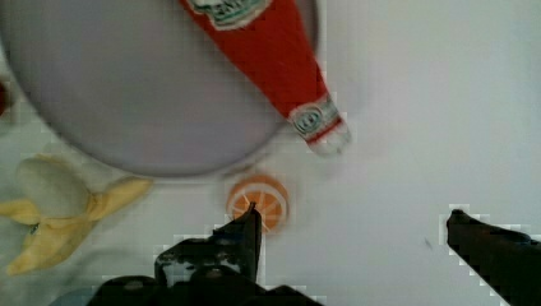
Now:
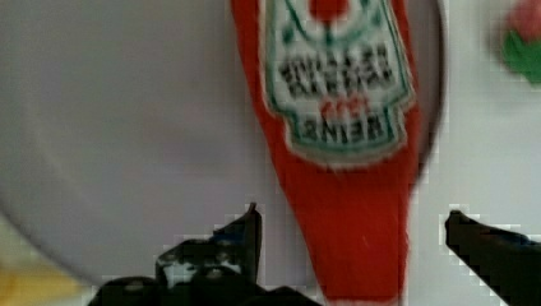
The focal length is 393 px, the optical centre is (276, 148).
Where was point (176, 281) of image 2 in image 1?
on the gripper
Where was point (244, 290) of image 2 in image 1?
on the gripper
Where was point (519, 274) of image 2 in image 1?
on the gripper
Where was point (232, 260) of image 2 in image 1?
on the gripper
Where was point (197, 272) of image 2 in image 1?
on the gripper
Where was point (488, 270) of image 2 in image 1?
on the gripper
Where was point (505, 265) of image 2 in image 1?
on the gripper
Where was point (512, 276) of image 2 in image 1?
on the gripper
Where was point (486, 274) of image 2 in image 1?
on the gripper
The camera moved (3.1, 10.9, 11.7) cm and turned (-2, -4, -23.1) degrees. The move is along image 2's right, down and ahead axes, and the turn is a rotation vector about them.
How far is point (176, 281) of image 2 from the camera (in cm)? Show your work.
Match in image 1: it moves with the camera, so can't triangulate
Depth by eye ≈ 10.6 cm
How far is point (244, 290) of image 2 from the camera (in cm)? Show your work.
Match in image 1: it moves with the camera, so can't triangulate
Depth by eye ≈ 9.4 cm
